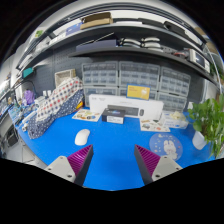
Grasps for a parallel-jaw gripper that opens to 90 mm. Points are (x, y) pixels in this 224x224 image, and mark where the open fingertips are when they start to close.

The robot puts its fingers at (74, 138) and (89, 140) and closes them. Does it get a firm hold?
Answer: Yes

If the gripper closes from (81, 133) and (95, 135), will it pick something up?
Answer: No

